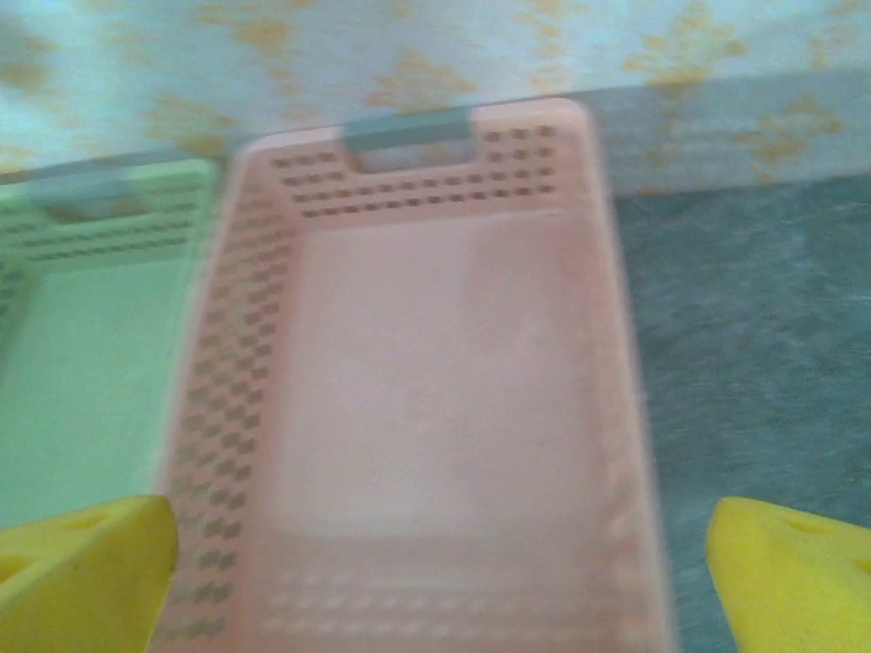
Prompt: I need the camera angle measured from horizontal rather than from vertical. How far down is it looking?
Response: 61 deg.

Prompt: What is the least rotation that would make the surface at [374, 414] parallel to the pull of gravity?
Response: 90 deg.

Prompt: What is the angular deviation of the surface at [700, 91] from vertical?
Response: 1 deg.

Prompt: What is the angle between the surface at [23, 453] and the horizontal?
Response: 1 deg.

